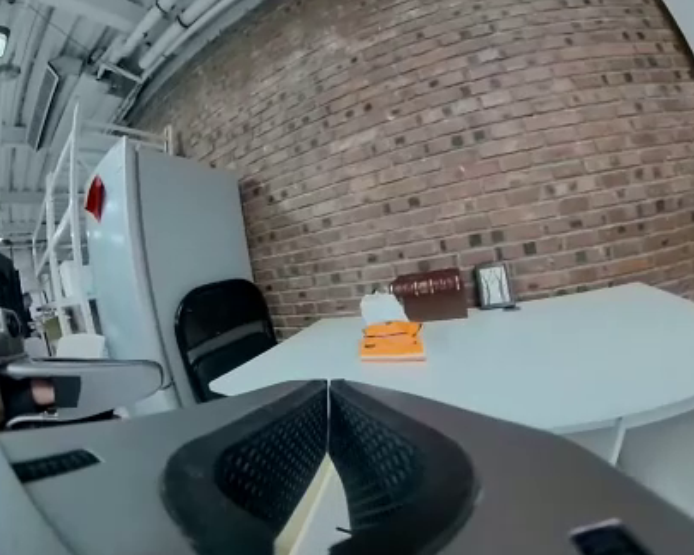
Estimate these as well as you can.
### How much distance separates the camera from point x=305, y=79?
About 38.6 inches.

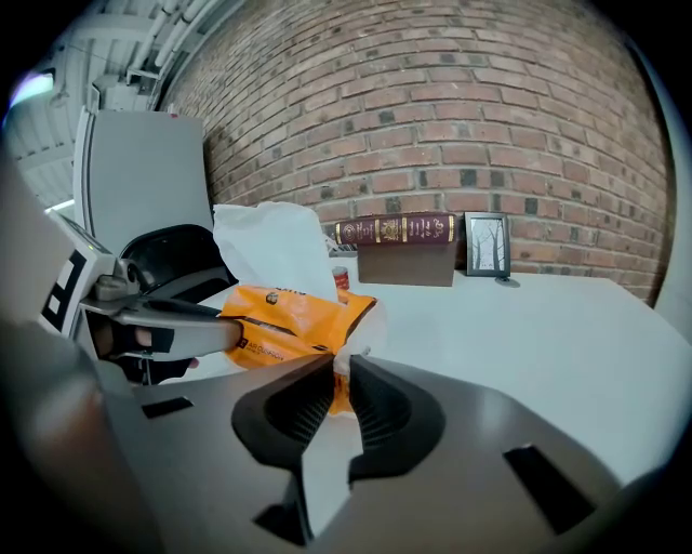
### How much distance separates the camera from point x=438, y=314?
About 9.2 inches.

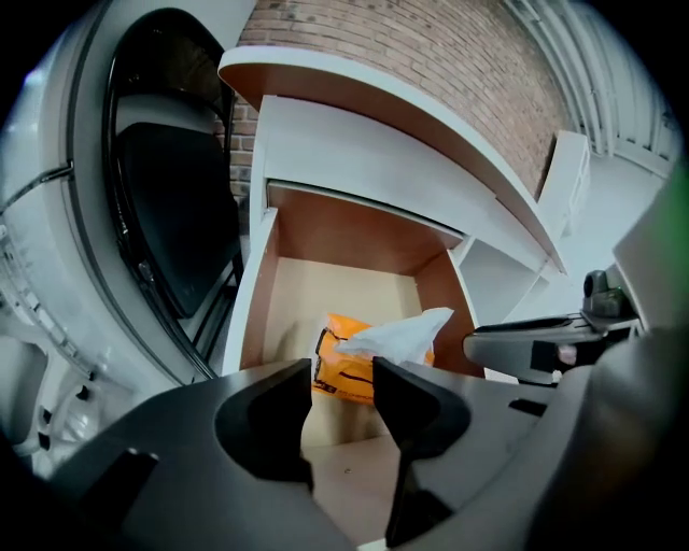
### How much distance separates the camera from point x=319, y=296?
About 9.7 inches.

